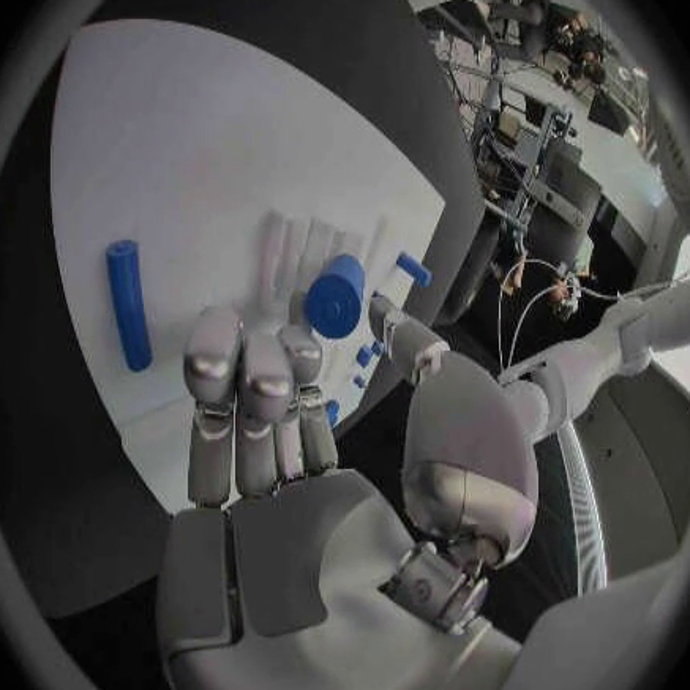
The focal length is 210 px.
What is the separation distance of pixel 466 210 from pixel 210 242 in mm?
461

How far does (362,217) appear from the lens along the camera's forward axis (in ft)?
0.525

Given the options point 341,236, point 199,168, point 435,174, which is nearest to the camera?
point 199,168

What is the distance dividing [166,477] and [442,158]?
1.308ft

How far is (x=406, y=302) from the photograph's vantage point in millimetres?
364

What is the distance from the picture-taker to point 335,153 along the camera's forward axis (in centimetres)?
11.2

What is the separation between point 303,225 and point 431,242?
25.6 centimetres

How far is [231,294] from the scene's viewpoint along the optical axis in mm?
115

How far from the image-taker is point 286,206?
11.1 cm

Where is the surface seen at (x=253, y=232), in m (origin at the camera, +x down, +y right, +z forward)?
(-0.050, -0.051, 0.105)

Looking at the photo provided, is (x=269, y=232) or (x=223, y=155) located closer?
(x=223, y=155)

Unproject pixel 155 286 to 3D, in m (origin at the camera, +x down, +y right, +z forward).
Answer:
(-0.023, -0.092, 0.077)

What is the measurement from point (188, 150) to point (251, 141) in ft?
0.098

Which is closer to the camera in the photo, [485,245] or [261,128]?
[261,128]

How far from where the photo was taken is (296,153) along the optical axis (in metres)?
0.096

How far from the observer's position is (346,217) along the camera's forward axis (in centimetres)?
14.9

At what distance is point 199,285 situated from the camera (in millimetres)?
96

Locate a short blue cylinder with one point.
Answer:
(333,299)
